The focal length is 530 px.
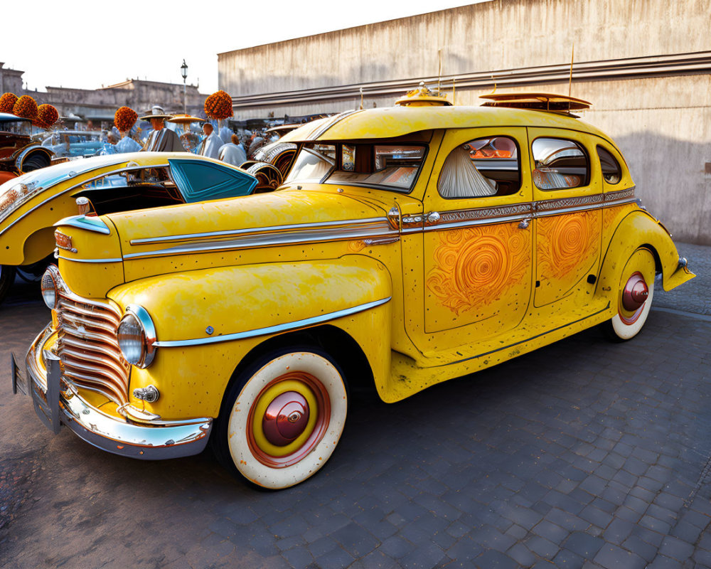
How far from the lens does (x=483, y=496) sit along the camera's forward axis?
8.77 feet

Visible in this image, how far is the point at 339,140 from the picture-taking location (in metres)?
3.31

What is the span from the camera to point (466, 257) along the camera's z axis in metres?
3.34

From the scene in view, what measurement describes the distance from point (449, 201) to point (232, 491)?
6.76 ft

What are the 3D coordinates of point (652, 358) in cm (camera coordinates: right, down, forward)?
(244, 61, 434)

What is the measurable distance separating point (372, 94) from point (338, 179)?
1048cm

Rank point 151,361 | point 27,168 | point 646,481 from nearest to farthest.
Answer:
point 151,361 → point 646,481 → point 27,168

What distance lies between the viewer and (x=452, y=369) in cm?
322

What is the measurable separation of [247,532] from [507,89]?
10271 mm

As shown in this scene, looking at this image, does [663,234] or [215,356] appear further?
[663,234]

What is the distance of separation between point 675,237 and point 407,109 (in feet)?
26.2

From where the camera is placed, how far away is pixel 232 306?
2410 millimetres

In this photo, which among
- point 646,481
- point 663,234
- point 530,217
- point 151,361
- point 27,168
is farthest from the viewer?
point 27,168

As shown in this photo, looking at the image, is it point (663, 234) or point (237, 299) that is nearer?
point (237, 299)

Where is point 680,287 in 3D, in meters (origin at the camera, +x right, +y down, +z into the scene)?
(3.89, 0.04, 6.31)

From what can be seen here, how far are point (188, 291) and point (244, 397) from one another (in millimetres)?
565

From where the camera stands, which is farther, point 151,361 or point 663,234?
point 663,234

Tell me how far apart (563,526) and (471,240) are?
168cm

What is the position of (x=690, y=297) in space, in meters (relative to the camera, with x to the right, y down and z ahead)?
(3.74, 0.15, 5.88)

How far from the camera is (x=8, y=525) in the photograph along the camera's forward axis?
2.46 m

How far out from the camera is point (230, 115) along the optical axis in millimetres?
9086

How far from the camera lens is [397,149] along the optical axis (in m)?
3.44

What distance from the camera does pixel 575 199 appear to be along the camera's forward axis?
393cm
